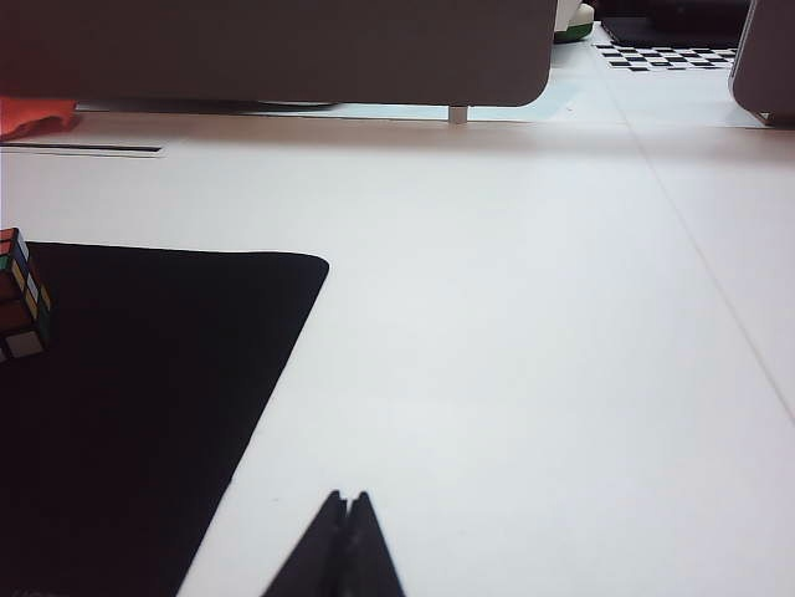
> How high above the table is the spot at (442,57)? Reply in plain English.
Relative to the table, the height of the spot at (442,57) is 7.6 cm.
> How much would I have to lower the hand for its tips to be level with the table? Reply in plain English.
The tool tip's height over the table is 13.3 cm.
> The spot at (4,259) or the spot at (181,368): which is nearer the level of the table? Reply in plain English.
The one that's lower is the spot at (181,368).
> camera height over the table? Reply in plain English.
The lens's height over the table is 21.8 cm.
